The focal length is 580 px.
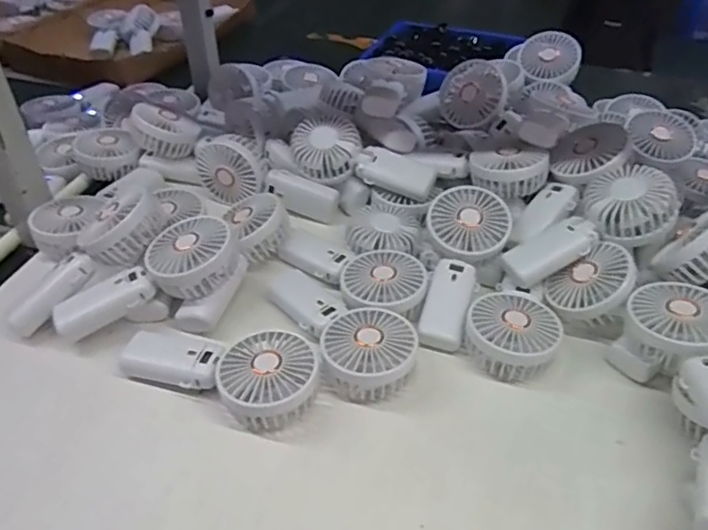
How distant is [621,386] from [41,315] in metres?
0.56

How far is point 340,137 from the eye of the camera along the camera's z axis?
721 mm

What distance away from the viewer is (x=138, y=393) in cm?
52.6

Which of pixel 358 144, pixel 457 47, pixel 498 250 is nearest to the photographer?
pixel 498 250

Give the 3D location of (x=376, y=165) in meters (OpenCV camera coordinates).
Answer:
(0.027, -0.122, 0.713)

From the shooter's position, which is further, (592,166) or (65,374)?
(592,166)

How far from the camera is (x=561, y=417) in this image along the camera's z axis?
507mm

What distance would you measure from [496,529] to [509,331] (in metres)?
0.17

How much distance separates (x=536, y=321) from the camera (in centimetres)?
55.0

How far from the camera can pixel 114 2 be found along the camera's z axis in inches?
60.56

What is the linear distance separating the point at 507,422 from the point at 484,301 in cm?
11.8

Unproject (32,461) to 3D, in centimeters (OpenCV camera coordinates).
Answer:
(-26.1, 16.0, 47.4)

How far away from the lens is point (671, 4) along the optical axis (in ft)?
6.45

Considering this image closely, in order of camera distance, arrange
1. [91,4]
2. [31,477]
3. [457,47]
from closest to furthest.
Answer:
[31,477] < [457,47] < [91,4]

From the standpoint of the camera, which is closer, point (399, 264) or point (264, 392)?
point (264, 392)

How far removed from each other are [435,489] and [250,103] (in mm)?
594

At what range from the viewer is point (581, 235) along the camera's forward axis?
23.14 inches

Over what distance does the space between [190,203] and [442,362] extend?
0.36 metres

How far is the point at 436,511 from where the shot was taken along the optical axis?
0.45 m

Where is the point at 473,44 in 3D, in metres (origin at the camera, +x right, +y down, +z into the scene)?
(0.248, -0.458, 1.214)

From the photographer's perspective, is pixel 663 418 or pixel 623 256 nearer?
pixel 663 418

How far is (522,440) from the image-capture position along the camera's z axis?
496mm

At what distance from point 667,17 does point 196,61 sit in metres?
1.72
